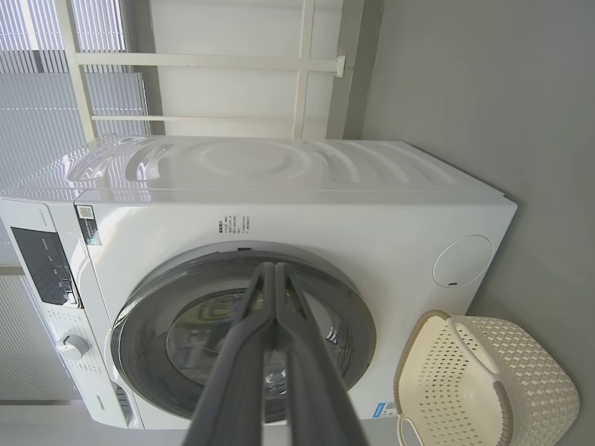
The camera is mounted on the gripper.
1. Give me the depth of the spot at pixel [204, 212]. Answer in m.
0.413
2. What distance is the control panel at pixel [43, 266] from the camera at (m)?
0.437
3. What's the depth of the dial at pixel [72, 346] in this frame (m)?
0.509
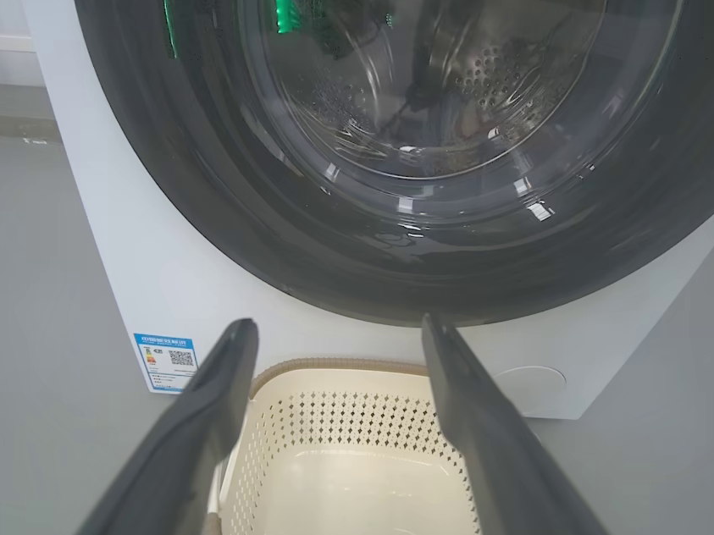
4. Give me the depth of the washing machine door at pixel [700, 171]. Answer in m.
0.287
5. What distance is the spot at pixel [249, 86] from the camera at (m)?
0.300
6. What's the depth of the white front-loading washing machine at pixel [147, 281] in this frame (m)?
0.401
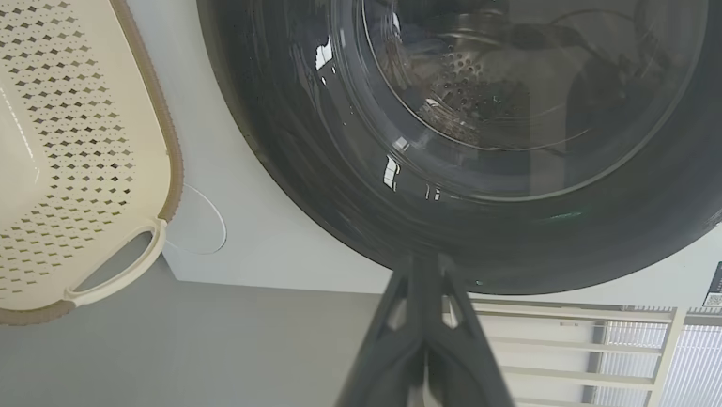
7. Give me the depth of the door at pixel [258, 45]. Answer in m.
0.366
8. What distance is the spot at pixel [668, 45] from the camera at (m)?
0.314
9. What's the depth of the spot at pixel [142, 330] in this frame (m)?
0.615
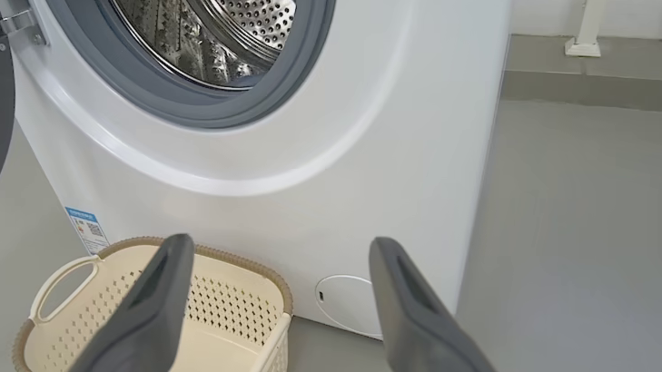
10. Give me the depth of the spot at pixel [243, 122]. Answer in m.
0.449
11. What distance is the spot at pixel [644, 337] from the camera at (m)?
0.566
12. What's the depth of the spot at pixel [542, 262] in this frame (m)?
0.672
